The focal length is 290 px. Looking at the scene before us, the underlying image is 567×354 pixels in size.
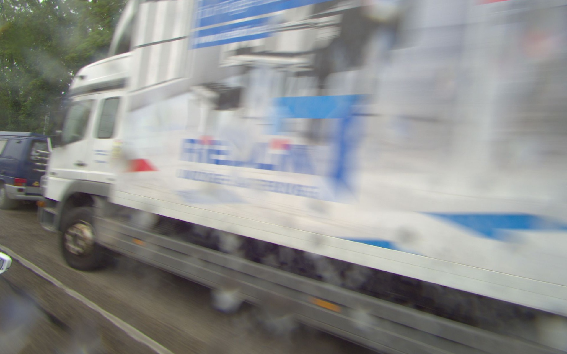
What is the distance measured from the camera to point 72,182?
14.2ft

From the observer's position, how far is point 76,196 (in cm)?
444

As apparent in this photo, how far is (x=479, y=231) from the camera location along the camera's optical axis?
173 cm

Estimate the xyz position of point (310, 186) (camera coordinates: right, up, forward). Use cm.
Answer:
(20, -1, 228)

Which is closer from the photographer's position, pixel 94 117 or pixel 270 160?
pixel 270 160

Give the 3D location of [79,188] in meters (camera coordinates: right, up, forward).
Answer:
(-2.82, -0.04, 4.01)

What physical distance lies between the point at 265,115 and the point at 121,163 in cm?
199

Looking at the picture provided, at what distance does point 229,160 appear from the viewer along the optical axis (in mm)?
2666

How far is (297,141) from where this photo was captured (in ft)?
7.72

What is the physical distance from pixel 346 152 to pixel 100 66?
13.5 feet

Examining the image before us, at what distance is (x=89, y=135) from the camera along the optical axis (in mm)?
4119

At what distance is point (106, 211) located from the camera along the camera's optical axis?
3.85m

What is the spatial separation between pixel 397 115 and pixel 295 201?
949mm

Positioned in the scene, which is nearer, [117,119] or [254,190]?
[254,190]

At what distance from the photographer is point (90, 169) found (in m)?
4.03

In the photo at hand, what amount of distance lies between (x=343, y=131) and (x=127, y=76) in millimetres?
2733

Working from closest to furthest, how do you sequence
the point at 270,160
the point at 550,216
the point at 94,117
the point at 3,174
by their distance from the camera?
the point at 550,216, the point at 270,160, the point at 94,117, the point at 3,174

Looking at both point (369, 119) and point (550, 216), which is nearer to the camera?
point (550, 216)

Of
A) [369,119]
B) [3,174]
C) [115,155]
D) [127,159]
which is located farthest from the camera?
[3,174]

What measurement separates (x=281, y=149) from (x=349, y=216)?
78 cm

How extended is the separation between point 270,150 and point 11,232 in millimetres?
7031

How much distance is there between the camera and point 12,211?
7291mm

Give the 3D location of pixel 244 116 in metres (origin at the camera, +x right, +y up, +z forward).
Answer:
(-0.36, 0.59, 2.59)
